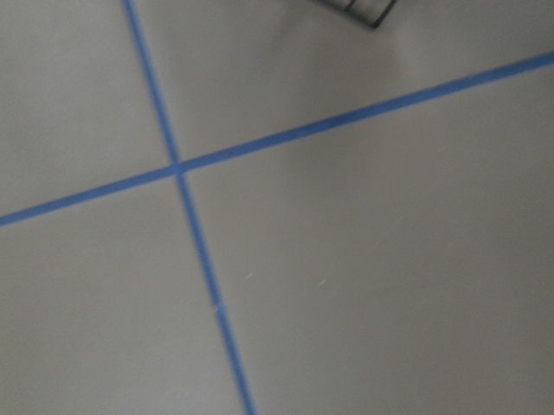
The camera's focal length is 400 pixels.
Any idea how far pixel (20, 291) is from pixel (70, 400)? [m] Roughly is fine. 0.13 meters
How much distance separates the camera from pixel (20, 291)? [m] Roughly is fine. 0.42 meters
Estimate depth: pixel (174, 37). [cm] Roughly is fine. 38 centimeters
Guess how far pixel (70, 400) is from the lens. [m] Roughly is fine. 0.42 meters
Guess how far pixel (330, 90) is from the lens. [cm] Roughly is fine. 36 centimeters
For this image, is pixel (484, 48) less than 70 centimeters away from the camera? yes
